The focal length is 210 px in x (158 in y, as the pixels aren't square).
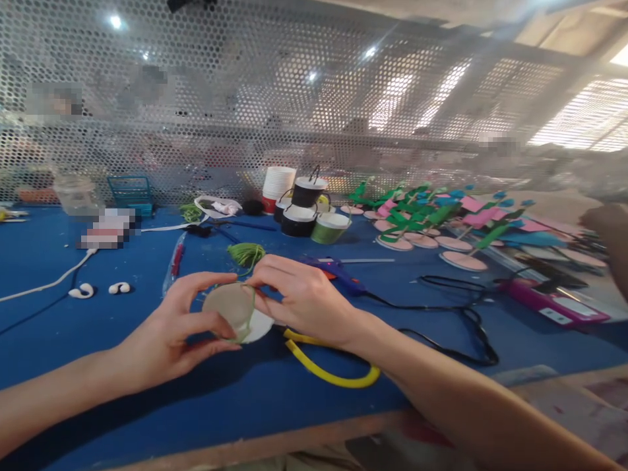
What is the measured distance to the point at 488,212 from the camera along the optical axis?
2.131 ft

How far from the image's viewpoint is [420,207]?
0.54 meters

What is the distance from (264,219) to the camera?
0.57 m

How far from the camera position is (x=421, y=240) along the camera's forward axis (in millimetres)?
667

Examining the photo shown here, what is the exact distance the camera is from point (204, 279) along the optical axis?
0.564 feet

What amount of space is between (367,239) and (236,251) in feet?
1.19

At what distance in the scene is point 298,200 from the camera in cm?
52.3

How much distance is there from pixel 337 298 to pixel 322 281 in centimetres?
2.3

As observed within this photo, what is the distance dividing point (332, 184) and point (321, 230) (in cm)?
81.5

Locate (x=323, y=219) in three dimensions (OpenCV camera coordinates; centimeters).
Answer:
(1.7, -4.5, 50.1)

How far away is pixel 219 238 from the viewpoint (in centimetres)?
43.1

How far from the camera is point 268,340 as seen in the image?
0.833ft

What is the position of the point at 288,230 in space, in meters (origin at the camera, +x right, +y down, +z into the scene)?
(-0.058, -0.015, 0.505)

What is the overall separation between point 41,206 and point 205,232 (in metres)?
0.44

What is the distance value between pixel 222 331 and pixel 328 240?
38.0 cm

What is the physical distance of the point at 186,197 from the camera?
53.7 cm

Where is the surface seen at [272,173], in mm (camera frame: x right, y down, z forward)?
(-102, -208, 544)
